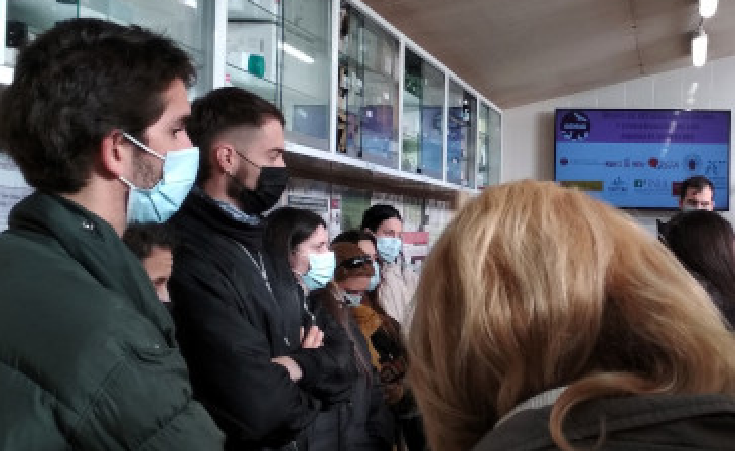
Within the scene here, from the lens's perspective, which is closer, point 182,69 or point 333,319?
point 182,69

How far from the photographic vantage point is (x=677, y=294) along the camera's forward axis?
0.92 meters

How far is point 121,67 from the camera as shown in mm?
1654

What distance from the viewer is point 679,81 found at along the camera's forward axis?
8522 millimetres

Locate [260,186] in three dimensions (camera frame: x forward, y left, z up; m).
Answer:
(2.57, 0.24, 0.09)

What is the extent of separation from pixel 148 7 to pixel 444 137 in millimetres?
3394

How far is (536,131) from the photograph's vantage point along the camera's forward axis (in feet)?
28.8

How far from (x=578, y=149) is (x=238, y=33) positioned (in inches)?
218

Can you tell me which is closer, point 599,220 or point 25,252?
point 599,220

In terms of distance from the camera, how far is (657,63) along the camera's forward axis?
8.13 meters

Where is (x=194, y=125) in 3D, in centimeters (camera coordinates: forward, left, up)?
(259, 39, 23)

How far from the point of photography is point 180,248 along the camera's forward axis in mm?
2454

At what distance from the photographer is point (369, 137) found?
4.64 metres

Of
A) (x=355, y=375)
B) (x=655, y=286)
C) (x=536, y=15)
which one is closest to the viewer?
(x=655, y=286)

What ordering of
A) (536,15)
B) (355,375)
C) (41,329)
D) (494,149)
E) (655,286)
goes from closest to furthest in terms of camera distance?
(655,286), (41,329), (355,375), (536,15), (494,149)

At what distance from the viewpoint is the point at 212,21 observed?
307 cm

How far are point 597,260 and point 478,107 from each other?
6.39 metres

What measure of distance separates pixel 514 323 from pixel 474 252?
8 cm

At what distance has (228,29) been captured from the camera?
11.1 feet

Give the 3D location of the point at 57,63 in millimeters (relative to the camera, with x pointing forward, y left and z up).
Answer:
(1611, 424, 223)

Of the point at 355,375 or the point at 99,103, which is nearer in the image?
the point at 99,103

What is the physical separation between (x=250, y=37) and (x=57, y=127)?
1969mm

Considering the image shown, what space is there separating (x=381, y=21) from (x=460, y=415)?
394cm
